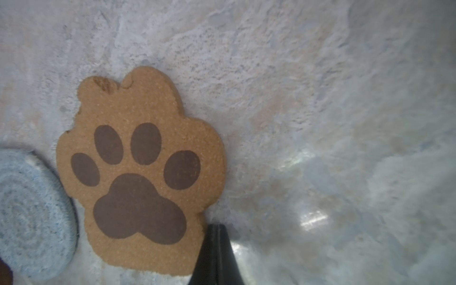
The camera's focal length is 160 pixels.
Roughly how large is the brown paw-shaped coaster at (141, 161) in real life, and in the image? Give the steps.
True span ≈ 12.6 cm
Edge pixels: (105, 260), (171, 82)
Span in pixels = √((171 - 105)² + (260 - 82)²) = 190 px
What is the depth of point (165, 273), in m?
0.10
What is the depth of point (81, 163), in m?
0.11
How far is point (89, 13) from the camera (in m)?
0.10
